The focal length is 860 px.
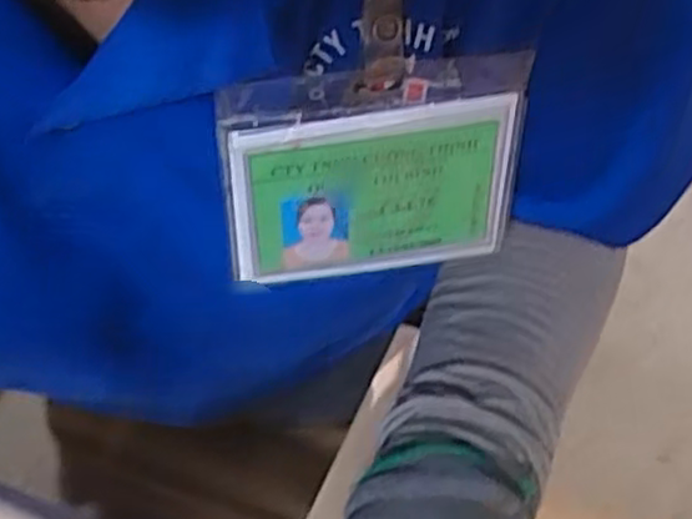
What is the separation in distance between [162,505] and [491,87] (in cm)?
44.1

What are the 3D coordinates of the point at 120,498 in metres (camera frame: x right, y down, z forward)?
(-0.161, 0.170, 0.611)

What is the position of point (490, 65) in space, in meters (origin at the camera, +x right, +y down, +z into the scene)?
(0.046, -0.061, 0.272)

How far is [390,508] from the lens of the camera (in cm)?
28.0

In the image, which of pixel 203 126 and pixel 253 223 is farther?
pixel 253 223

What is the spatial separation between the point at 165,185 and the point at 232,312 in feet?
0.254

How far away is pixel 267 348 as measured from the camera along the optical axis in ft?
1.293

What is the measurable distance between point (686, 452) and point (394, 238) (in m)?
1.311

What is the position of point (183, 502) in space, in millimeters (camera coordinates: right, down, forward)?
(-115, 173, 610)

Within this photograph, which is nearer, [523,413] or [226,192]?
[226,192]

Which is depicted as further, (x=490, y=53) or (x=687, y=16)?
(x=687, y=16)

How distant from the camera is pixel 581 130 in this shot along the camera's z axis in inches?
12.36

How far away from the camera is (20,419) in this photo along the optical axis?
629 millimetres

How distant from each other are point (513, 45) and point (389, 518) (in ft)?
0.509

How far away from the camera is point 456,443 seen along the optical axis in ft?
0.977

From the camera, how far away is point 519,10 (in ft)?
0.856

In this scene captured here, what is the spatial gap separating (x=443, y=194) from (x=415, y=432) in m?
0.088

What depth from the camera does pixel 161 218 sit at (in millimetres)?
286

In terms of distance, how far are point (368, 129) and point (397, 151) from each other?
14 mm

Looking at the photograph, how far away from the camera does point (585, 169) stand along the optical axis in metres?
0.337

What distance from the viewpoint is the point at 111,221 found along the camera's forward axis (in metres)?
0.285
